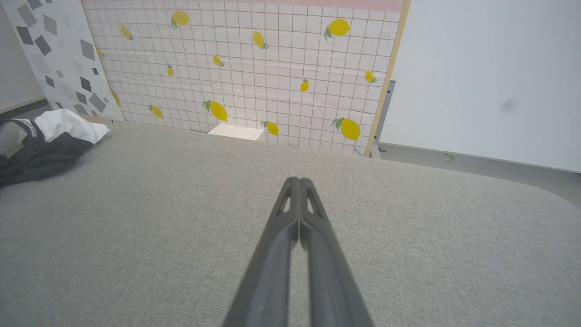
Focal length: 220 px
How far off is the surface at <529, 75> from whoever took this picture? Answer: approximately 32 inches
How far is the garment at <40, 145> from where the picture was taken? Answer: approximately 13 inches
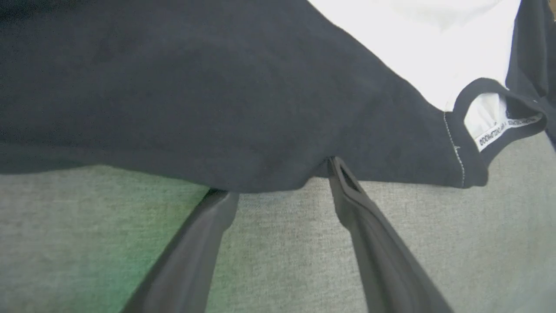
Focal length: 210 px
How far off is the surface at <383, 27> from whoever took this picture? Answer: approximately 6 inches
How far is the surface at <494, 285> from where the picture was taken? Answer: approximately 6 inches
